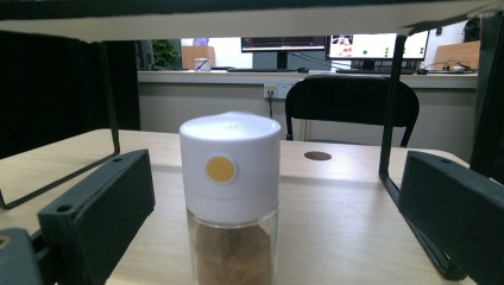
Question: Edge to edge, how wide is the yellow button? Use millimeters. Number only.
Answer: 14

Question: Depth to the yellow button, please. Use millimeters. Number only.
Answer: 130

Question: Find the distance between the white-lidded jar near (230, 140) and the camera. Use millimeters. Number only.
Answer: 128

